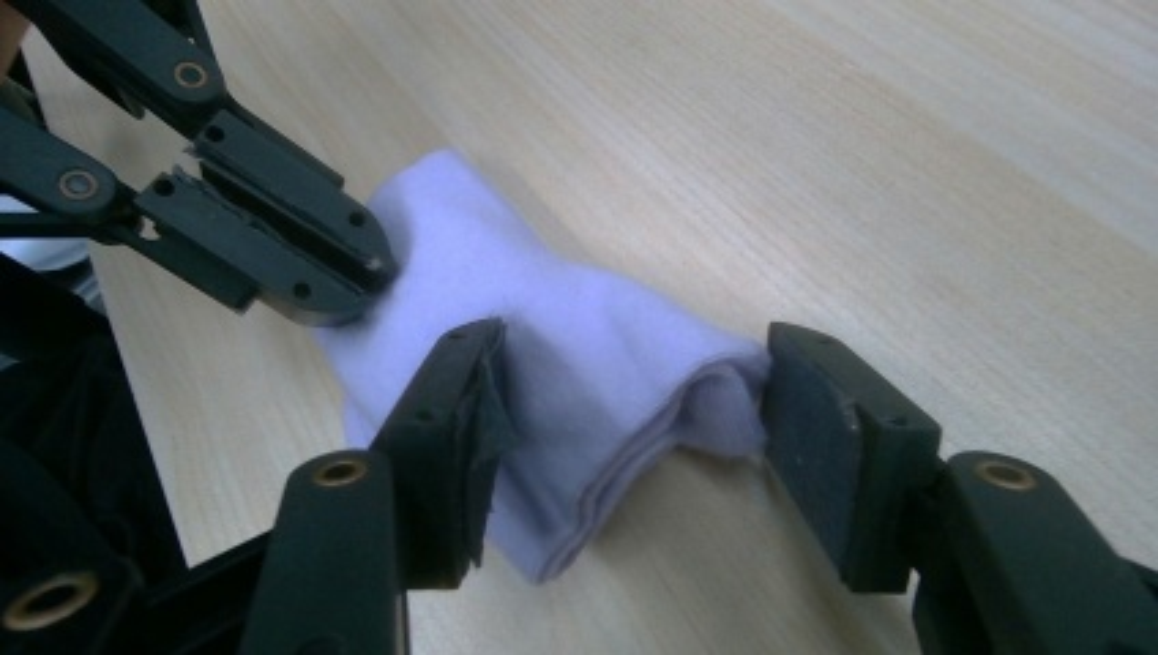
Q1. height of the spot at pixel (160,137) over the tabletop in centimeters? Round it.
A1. roughly 0 cm

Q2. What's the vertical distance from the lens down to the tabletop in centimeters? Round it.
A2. roughly 12 cm

